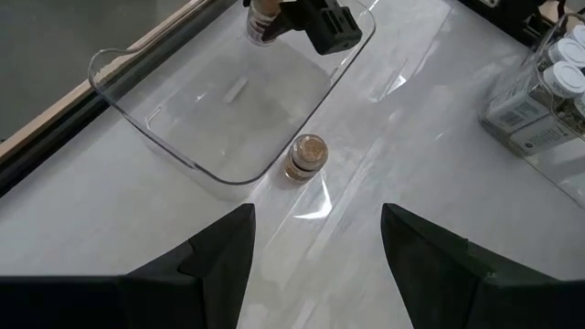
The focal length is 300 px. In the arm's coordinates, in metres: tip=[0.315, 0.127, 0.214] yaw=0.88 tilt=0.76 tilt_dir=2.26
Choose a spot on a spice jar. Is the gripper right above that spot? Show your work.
Spice jar: at (307, 155)
Where the gripper would land: (267, 265)
Gap right in the picture ≈ 0.032 m
Gap up in the picture ≈ 0.102 m
Picture right, in the arm's axes = (cos(yaw), sin(yaw)) = (cos(0.88), sin(0.88)) = (0.637, 0.771)
Picture up, in the arm's axes = (-sin(yaw), cos(yaw)) = (-0.771, 0.637)
Move = gap right · picture right + gap up · picture up = 0.032 · (0.637, 0.771) + 0.102 · (-0.771, 0.637) = (-0.058, 0.090) m
Target = tip + move = (0.315, 0.127) + (-0.058, 0.090) = (0.257, 0.217) m
Length of the move = √((-0.058)² + 0.090²) = 0.107 m
Lined up (within 0.02 m)? 0.107 ≥ 0.02, so no
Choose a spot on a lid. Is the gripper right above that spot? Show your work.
Lid: at (563, 77)
Where the gripper would land: (267, 265)
Gap right in the picture ≈ 0.335 m
Gap up in the picture ≈ 0.205 m
Picture right, in the arm's axes = (cos(yaw), sin(yaw)) = (cos(0.88), sin(0.88)) = (0.637, 0.771)
Picture up, in the arm's axes = (-sin(yaw), cos(yaw)) = (-0.771, 0.637)
Move = gap right · picture right + gap up · picture up = 0.335 · (0.637, 0.771) + 0.205 · (-0.771, 0.637) = (0.055, 0.389) m
Target = tip + move = (0.315, 0.127) + (0.055, 0.389) = (0.370, 0.516) m
Length of the move = √(0.055² + 0.389²) = 0.393 m
Lined up (within 0.02 m)? 0.393 ≥ 0.02, so no
